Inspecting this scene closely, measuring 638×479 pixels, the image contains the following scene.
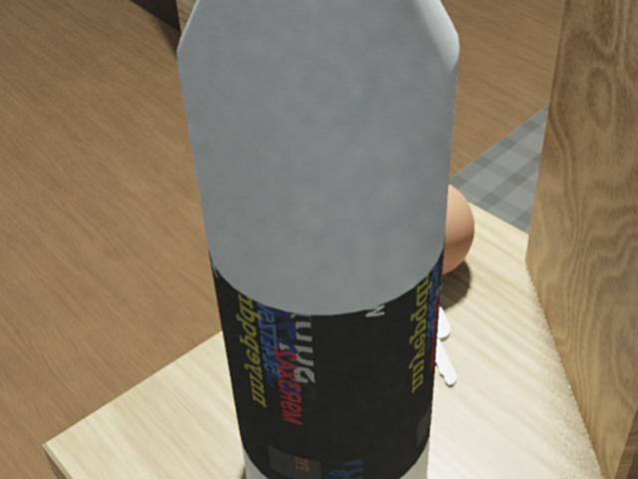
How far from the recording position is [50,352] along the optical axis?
1.428m

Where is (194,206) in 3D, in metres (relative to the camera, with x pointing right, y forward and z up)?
(-0.228, 1.675, 0.061)

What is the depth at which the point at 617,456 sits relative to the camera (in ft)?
1.344

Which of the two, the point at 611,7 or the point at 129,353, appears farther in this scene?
the point at 129,353

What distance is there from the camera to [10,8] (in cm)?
226.1

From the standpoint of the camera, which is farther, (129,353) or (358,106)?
(129,353)

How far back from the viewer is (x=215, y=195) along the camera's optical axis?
0.955 ft

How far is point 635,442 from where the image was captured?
398mm

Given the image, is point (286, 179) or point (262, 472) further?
point (262, 472)

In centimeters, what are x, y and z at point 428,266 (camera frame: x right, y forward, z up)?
(3.8, 31.5, -0.9)

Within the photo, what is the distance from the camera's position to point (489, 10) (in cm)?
215.9

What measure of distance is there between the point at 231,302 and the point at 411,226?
74mm

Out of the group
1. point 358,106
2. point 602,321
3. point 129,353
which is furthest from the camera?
point 129,353

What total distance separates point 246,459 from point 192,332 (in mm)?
1054

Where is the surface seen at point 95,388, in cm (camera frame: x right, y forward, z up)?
(-33.7, 137.2, -22.5)

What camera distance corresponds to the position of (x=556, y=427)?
453 mm

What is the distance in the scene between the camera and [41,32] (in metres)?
2.167

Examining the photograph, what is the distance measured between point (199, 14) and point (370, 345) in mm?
127

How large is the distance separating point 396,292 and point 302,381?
5.2 centimetres

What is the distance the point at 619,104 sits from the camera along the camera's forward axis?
0.371 metres

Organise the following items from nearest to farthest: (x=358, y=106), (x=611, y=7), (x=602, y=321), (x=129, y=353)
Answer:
(x=358, y=106)
(x=611, y=7)
(x=602, y=321)
(x=129, y=353)

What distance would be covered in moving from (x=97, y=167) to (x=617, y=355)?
1498mm

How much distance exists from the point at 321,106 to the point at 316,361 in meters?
0.107
